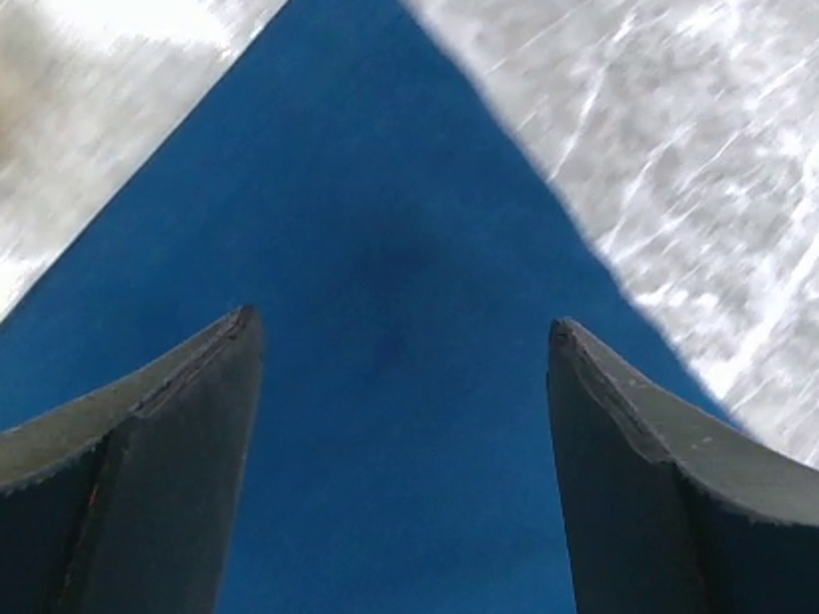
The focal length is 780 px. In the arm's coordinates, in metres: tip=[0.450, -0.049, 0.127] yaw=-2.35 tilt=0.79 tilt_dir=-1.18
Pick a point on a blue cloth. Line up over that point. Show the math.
Blue cloth: pixel (342, 191)
Where the gripper would land: (293, 241)
Gap right in the picture ≈ 0.016 m
Gap up in the picture ≈ 0.016 m
Picture right, in the arm's axes = (cos(yaw), sin(yaw)) = (cos(-2.35), sin(-2.35)) = (-0.703, -0.711)
Picture up, in the arm's axes = (-sin(yaw), cos(yaw)) = (0.711, -0.703)
Move = gap right × picture right + gap up × picture up = 0.016 × (-0.703, -0.711) + 0.016 × (0.711, -0.703) = (0.000, -0.023) m
New position = tip + move = (0.450, -0.049) + (0.000, -0.023) = (0.450, -0.072) m
Length of the move = √(0.000² + (-0.023)²) = 0.023 m
Lined up before the move (within 0.02 m)? 0.023 ≥ 0.02, so no
